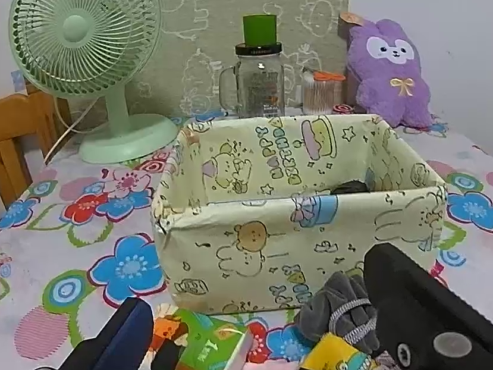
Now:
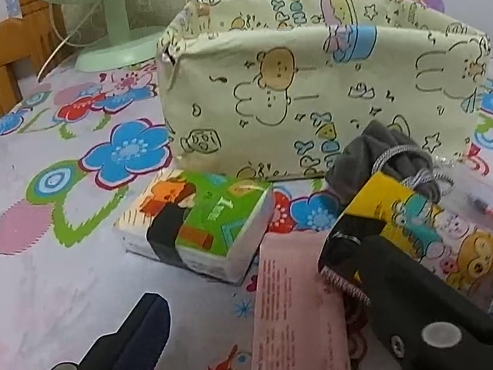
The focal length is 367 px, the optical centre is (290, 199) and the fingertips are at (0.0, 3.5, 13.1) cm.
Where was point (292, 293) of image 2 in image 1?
out of view
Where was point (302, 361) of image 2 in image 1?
out of view
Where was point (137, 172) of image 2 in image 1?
[139, 292]
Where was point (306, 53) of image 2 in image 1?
[276, 224]
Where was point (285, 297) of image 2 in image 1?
out of view
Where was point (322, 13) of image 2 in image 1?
[303, 139]
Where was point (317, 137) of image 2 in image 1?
[288, 282]
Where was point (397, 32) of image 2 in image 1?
[357, 198]
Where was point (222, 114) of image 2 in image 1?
[208, 270]
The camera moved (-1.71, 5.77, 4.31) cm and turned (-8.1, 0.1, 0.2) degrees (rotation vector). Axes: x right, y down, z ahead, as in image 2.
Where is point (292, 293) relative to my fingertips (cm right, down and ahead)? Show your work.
In image 1: out of view, so can't triangulate
Depth ≈ 15.7 cm
Right of the camera = (x - centre x) × depth / focal length = (292 - 290) × 15.7 / 367 = 0.1 cm
Down from the camera = (y - centre y) × depth / focal length = (293 - 199) × 15.7 / 367 = 4.0 cm
Offset = (right, down, depth) - fingertips = (0.1, 4.0, 15.7) - (0.0, 3.5, 13.1) = (0.1, 0.5, 2.6) cm
Would the fingertips close on that exact spot? no
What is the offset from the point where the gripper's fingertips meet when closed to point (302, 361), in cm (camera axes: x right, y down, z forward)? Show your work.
In image 1: out of view, so can't triangulate
Depth ≈ 13.4 cm
Right of the camera ≈ 0.5 cm
Down from the camera ≈ 6.3 cm
Offset = (right, down, depth) - fingertips = (0.5, 6.3, 13.4) - (0.0, 3.5, 13.1) = (0.5, 2.8, 0.3) cm
Would the fingertips close on that exact spot? no
